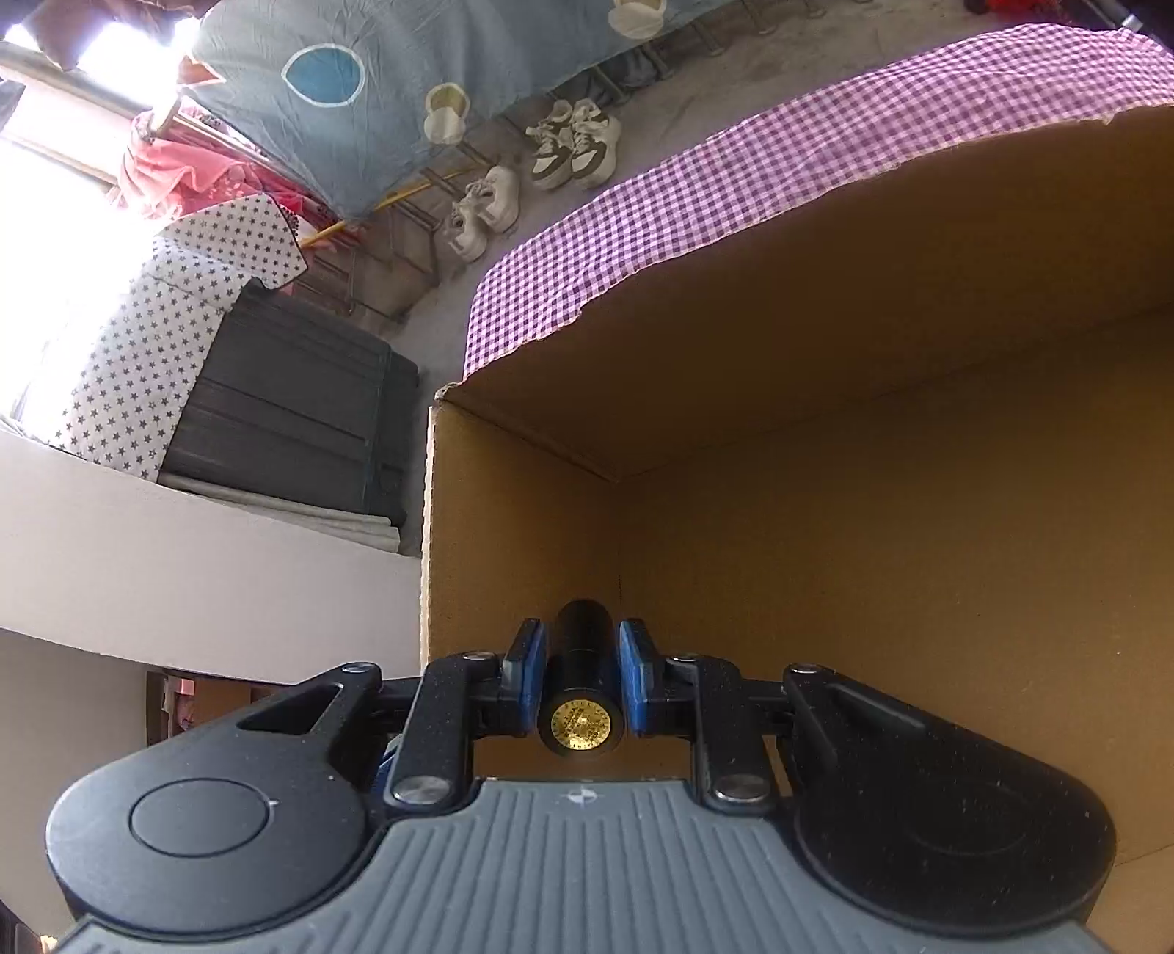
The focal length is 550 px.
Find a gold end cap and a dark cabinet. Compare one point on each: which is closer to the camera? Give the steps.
Gold end cap: at (580, 723), depth ≈ 10.3 cm
Dark cabinet: at (294, 412), depth ≈ 96.3 cm
Comparison: 10.3 < 96.3
Answer: gold end cap
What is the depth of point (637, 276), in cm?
14.2
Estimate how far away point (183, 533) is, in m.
0.685
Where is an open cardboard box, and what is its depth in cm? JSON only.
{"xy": [881, 514], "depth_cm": 18.2}
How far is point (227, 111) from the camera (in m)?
0.923
